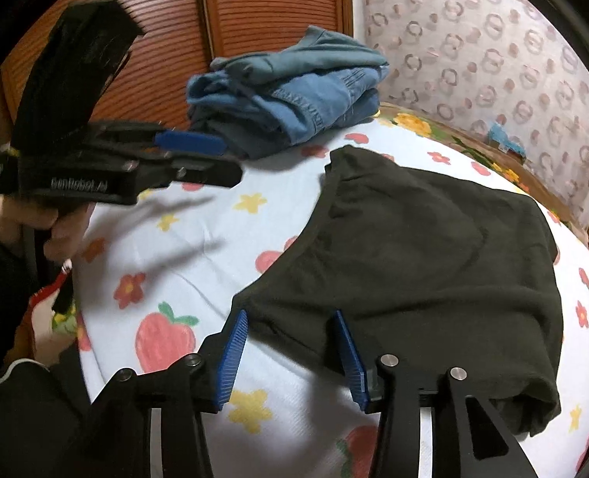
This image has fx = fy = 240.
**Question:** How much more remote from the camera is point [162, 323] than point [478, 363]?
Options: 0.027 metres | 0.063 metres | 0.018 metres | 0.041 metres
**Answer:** 0.041 metres

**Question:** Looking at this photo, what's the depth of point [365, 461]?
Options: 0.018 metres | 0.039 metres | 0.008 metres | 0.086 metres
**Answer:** 0.086 metres

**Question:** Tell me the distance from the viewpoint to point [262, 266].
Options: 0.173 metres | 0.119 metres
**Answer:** 0.173 metres

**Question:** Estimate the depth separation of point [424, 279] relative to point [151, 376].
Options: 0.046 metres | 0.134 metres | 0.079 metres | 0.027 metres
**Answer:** 0.079 metres

